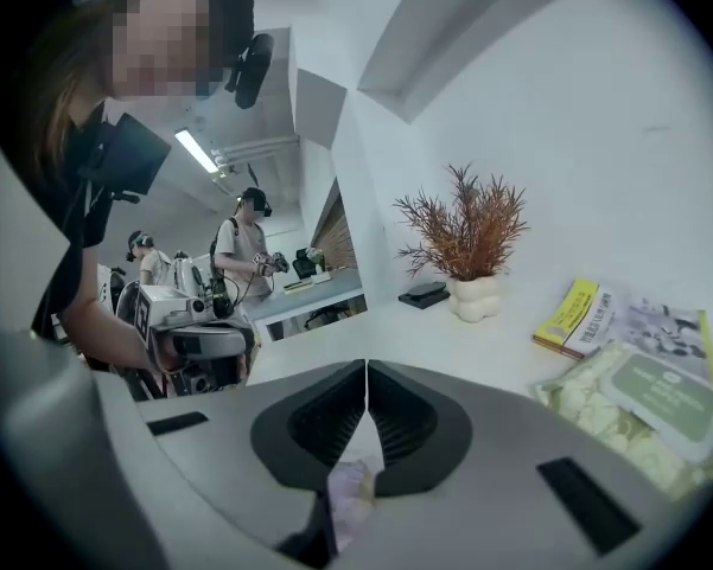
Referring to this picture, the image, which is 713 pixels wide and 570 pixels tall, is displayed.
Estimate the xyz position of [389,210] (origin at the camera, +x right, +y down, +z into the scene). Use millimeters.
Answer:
(97, -221, 499)

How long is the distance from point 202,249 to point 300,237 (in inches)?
103.60

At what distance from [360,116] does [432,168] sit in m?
0.287

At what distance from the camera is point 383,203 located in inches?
19.37

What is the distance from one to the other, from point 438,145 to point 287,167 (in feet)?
13.134

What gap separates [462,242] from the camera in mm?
251

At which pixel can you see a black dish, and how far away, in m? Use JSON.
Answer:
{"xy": [426, 294], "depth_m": 0.447}

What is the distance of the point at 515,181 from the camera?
263mm

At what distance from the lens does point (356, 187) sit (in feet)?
2.029

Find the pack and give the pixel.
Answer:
(350,491)

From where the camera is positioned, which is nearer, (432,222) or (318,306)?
(432,222)

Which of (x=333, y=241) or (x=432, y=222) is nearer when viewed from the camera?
(x=432, y=222)

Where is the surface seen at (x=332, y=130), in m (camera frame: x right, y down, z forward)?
(-0.116, -0.689, 0.650)

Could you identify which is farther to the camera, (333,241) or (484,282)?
(333,241)

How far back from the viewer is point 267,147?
2.314 metres

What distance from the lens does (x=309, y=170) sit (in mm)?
2002

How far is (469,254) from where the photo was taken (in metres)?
0.253

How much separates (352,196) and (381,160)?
23.3 centimetres

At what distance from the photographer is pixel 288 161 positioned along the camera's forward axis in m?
3.118
